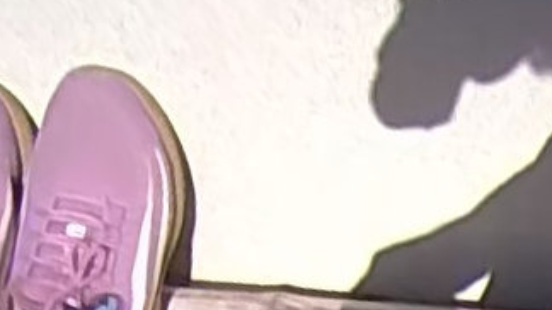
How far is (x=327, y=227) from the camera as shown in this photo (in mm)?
796

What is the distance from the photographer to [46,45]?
0.730 m

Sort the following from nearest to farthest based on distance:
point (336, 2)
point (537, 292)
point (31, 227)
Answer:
point (336, 2) < point (31, 227) < point (537, 292)

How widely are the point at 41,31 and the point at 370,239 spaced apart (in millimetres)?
259

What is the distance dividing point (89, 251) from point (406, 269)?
229 mm

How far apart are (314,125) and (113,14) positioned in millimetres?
140

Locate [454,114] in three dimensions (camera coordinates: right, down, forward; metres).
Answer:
(0.109, -0.025, 0.701)

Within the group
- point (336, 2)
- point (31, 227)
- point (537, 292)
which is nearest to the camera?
point (336, 2)

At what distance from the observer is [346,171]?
752mm

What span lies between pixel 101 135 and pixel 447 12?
0.220m

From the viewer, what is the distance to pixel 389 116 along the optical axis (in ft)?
2.333

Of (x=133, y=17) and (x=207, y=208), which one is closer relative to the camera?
(x=133, y=17)

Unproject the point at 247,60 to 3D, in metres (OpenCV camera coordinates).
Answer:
(-0.017, -0.057, 0.697)

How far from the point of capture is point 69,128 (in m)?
0.711

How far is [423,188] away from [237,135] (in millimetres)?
126

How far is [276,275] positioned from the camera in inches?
33.14

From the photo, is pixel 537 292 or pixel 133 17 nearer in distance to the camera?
pixel 133 17

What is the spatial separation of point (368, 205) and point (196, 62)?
0.156m

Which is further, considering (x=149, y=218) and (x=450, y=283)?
(x=450, y=283)

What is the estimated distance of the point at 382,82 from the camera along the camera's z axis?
0.690m

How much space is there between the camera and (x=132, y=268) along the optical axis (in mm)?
729

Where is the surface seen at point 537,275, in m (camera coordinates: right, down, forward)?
(0.180, 0.082, 0.781)

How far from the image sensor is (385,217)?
0.777 metres
